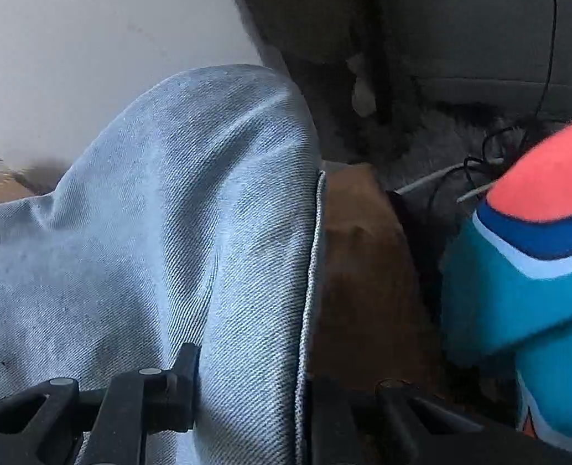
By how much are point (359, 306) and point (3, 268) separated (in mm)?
212

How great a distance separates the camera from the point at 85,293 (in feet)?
0.531

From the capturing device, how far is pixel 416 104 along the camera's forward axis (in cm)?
47.1

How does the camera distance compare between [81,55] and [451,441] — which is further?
[81,55]

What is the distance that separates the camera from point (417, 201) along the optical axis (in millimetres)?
397

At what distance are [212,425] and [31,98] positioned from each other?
26.3cm

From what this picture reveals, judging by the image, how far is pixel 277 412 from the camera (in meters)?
0.086

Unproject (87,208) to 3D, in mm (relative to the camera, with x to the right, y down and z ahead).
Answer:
(-91, -12, 175)

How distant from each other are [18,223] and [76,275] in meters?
0.060

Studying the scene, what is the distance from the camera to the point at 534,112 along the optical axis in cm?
41.9

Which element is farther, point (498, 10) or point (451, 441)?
point (498, 10)

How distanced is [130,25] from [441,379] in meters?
0.291

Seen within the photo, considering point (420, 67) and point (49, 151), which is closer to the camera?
point (49, 151)

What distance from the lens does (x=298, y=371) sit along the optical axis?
0.297 ft

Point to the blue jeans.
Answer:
[145,248]

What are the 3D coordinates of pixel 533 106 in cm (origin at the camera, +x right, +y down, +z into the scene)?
(29.9, -15.2, 41.5)

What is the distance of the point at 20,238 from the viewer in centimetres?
18.4

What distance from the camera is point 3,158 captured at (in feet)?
0.918
